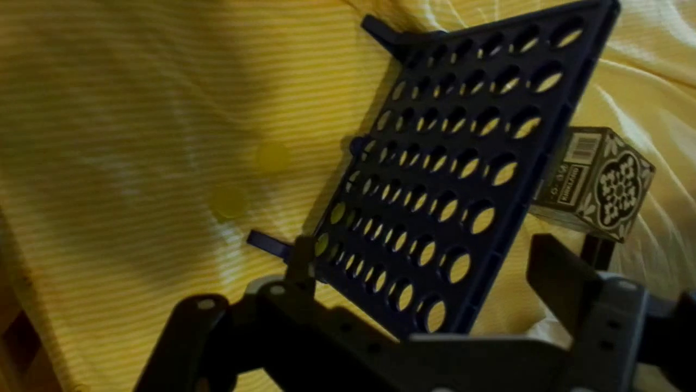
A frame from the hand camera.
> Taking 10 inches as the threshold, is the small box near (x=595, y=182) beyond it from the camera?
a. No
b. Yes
b. Yes
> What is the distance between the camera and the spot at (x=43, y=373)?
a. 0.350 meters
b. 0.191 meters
a. 0.350 meters
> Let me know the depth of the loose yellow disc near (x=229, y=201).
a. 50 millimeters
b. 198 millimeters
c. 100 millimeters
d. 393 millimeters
d. 393 millimeters
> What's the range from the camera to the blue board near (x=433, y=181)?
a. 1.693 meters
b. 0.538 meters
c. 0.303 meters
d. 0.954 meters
c. 0.303 meters
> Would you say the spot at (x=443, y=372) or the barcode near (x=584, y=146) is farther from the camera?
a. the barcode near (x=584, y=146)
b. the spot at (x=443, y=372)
a. the barcode near (x=584, y=146)
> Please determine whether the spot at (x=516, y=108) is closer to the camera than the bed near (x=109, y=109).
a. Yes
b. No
a. Yes
